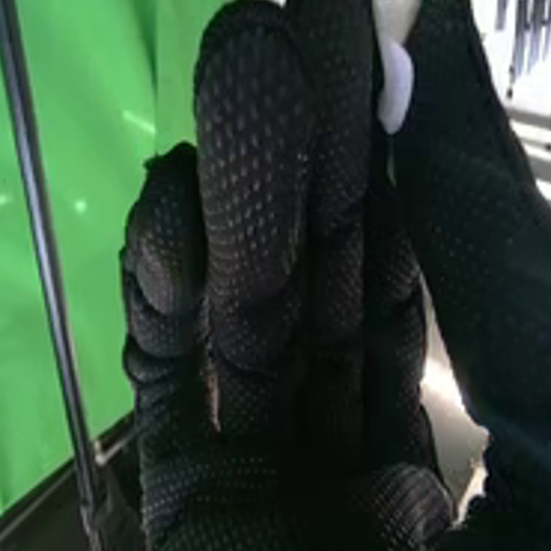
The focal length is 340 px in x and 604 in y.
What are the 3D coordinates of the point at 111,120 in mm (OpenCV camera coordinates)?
(-510, -272, 1048)

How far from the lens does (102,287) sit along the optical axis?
1093 millimetres

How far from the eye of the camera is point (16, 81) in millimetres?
300

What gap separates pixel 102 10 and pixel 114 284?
47.5 centimetres

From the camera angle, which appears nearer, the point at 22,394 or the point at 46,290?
the point at 46,290

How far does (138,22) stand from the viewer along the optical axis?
3.492ft

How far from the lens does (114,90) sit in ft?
3.415

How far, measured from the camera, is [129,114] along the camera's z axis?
108.6 centimetres

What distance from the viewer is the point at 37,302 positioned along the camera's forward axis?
980 millimetres

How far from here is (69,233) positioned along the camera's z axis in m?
1.006

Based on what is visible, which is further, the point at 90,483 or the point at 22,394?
the point at 22,394

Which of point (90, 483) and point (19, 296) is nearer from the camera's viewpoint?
point (90, 483)

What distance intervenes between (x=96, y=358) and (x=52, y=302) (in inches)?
33.26

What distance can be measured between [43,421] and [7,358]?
5.87 inches

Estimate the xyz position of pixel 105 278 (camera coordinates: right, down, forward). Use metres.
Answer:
(-0.552, 0.005, 1.098)

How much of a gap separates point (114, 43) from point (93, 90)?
105 mm

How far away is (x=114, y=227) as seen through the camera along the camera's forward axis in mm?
1099

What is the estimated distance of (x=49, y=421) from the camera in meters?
1.046

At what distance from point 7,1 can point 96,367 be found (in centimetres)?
95.0

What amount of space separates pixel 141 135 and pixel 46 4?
0.317 m

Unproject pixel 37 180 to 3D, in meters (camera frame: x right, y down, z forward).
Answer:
(-0.229, -0.052, 0.324)
